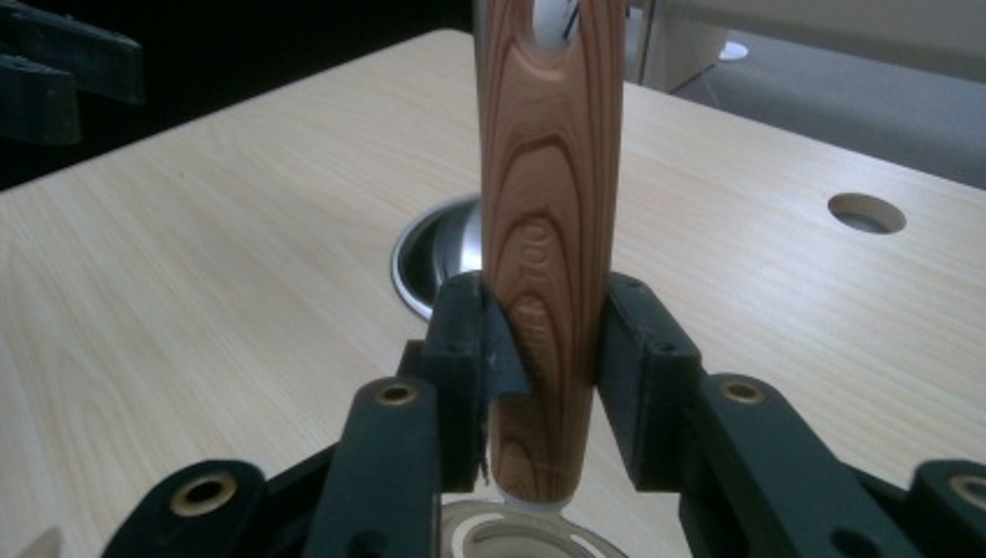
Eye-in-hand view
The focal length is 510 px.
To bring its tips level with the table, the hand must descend 15.4 centimetres.
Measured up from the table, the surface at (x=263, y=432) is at 0.0 centimetres.
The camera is 24.0 centimetres above the table.
